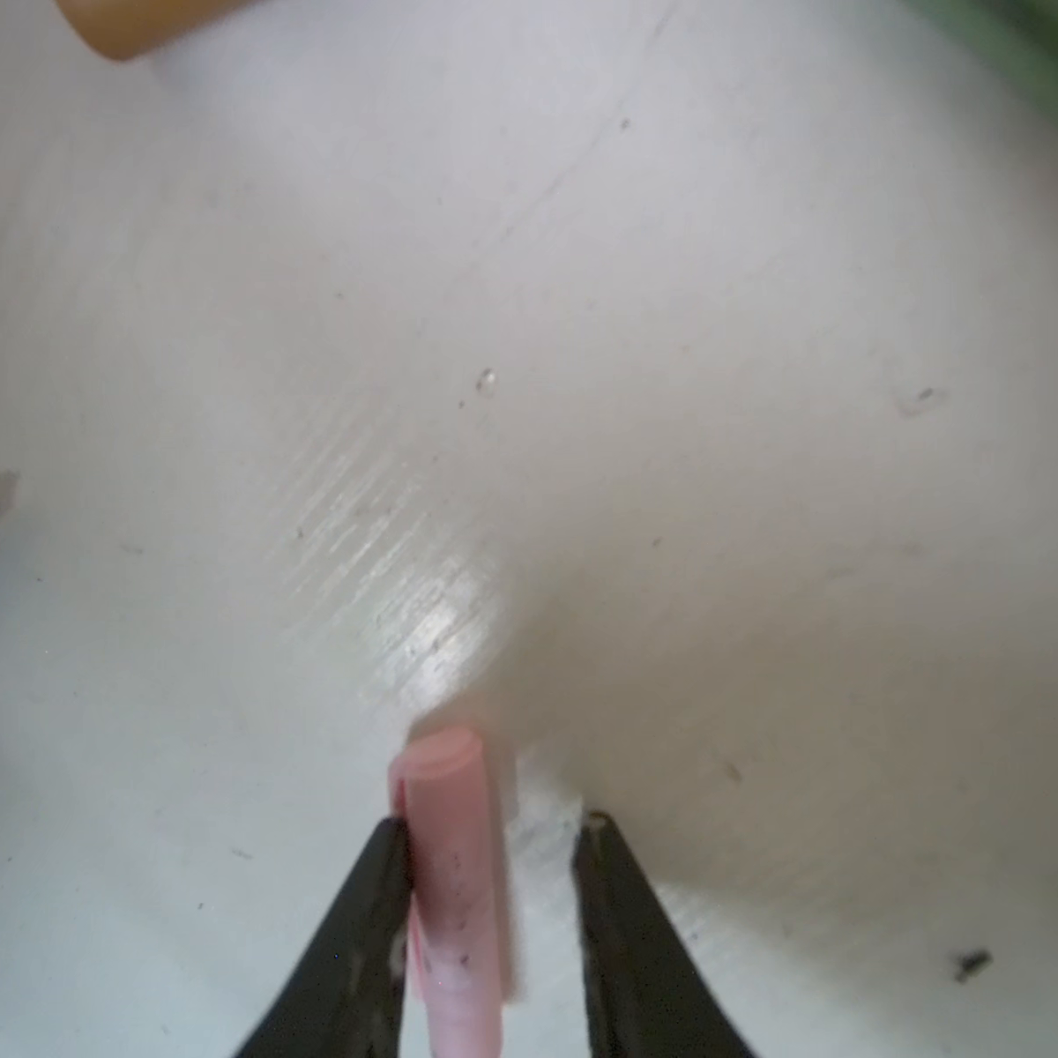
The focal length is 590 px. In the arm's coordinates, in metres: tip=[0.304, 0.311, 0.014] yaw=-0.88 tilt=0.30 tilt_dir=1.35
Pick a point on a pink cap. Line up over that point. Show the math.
Pink cap: at (455, 852)
Spot straight below the gripper: (486, 852)
Gap right in the image ≈ -0.004 m
Gap up in the image ≈ 0.002 m
Image right, in the arm's axes = (cos(yaw), sin(yaw)) = (cos(-0.88), sin(-0.88)) = (0.637, -0.771)
Image up, in the arm's axes = (-sin(yaw), cos(yaw)) = (0.771, 0.637)
Move = gap right · image right + gap up · image up = -0.004 · (0.637, -0.771) + 0.002 · (0.771, 0.637) = (-0.001, 0.004) m
Target = tip + move = (0.304, 0.311) + (-0.001, 0.004) = (0.303, 0.315) m
Distance to move = √((-0.001)² + 0.004²) = 0.004 m
Lined up before the move (within 0.02 m)? 0.004 < 0.02, so yes
